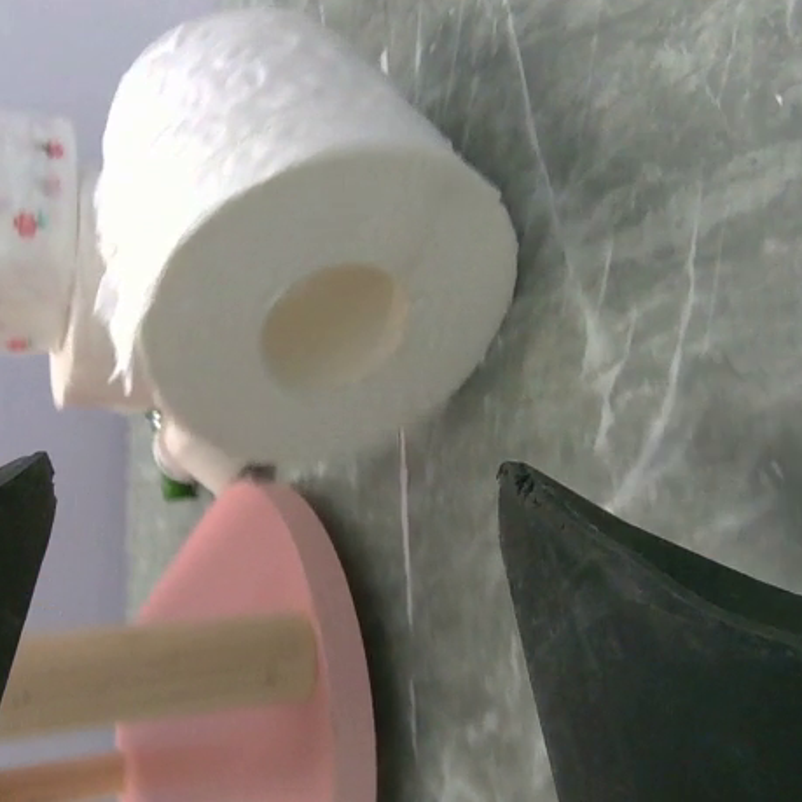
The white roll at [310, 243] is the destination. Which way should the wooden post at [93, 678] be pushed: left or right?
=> right
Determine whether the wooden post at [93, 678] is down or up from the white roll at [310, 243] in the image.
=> down
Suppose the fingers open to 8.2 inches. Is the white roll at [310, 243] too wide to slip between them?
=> No.
